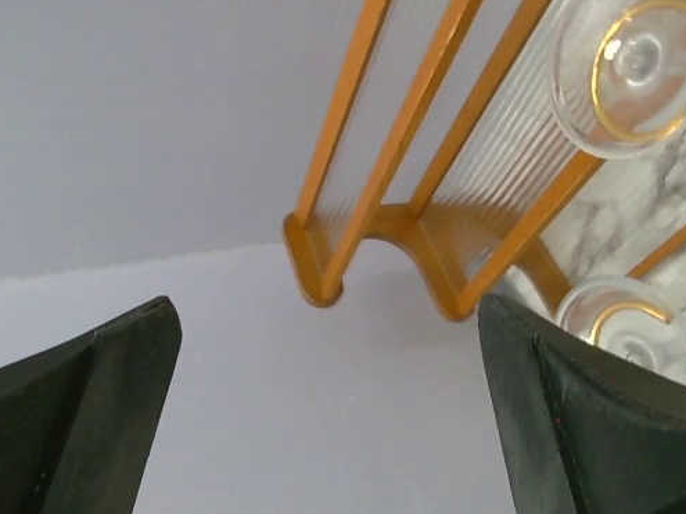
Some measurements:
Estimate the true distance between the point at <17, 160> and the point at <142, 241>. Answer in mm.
approximately 165 mm
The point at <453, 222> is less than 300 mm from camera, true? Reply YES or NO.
NO
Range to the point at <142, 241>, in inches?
approximately 25.3 in
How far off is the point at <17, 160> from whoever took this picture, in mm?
approximately 516 mm
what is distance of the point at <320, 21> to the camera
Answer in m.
approximately 0.537 m
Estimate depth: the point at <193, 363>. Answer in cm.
approximately 57.6 cm
